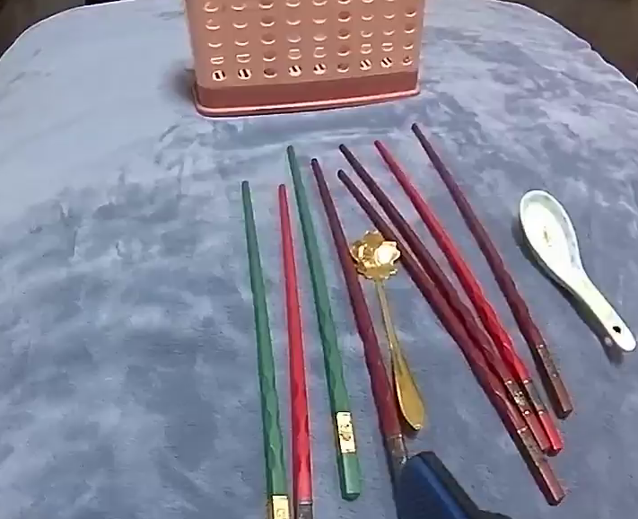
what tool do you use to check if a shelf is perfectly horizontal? a spirit level
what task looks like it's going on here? it looks like a gripper is being used to pick up or sort the utensils laid out on the cloth.
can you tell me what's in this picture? green, red and dark red chopsticks lie on a soft blue cloth with a gold flower-shaped spoon, a white spoon and a pink basket full of holes behind them.
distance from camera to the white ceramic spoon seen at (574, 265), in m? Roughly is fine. 0.31
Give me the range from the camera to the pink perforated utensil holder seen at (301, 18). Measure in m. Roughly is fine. 0.37
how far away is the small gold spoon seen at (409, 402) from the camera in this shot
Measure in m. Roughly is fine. 0.25
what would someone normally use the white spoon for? it's normally used for eating soup or other soft food.
